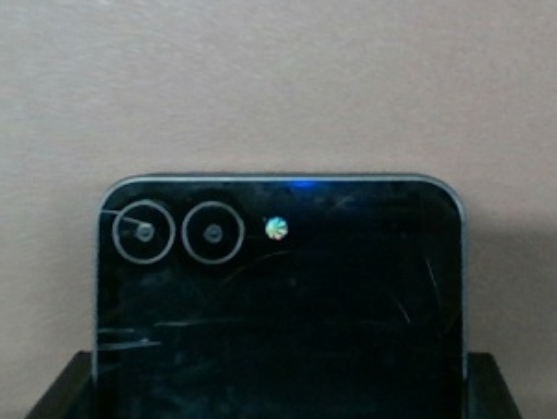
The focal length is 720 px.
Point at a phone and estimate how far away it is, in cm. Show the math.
Location: (279, 346)
Endpoints: (94, 359), (465, 359)
Span in the image = 465 - 94 = 371 px
Actual span ~ 7.3 cm
Distance from the camera = focal length * actual span / span in the image = 720 * 7.3 / 371 = 14.2 cm
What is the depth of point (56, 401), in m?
0.131
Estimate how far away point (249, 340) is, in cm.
14.1
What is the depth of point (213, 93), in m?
0.161
